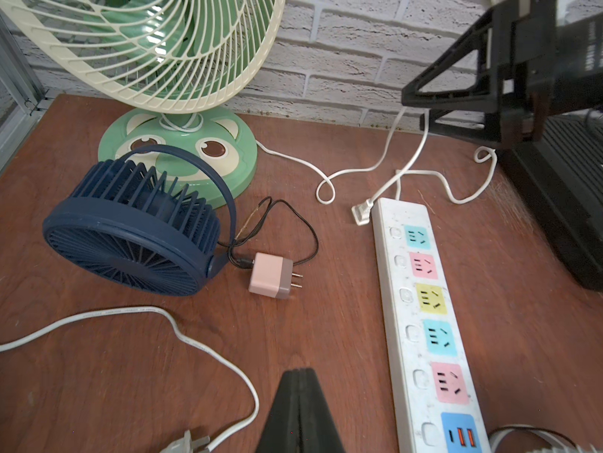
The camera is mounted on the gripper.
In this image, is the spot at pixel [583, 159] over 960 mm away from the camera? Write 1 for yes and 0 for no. 0
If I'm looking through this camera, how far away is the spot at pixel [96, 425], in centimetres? Its depth is about 21.0 cm.
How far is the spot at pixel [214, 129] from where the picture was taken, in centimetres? I'd estimate 38.0 cm.
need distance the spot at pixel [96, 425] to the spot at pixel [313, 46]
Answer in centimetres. I get 55.0 cm.
